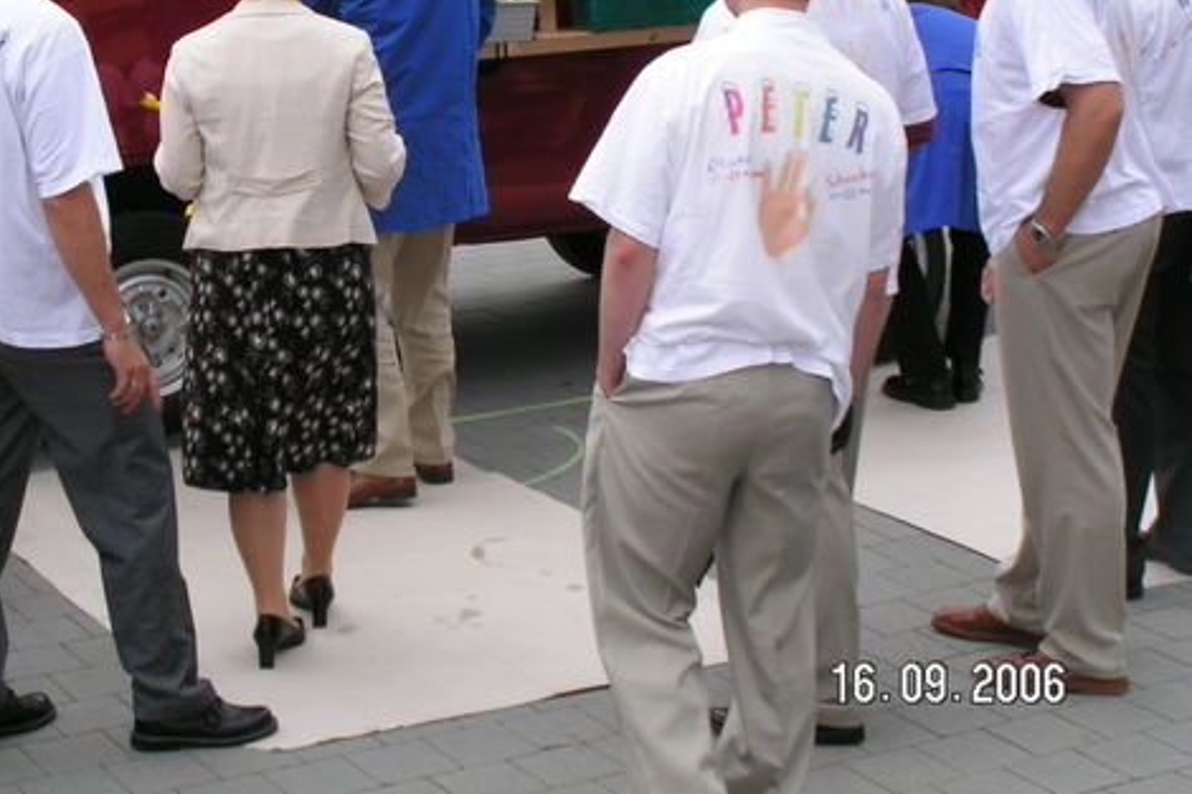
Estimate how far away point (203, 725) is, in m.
5.017
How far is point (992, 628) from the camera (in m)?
5.513
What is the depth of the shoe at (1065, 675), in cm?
528.9
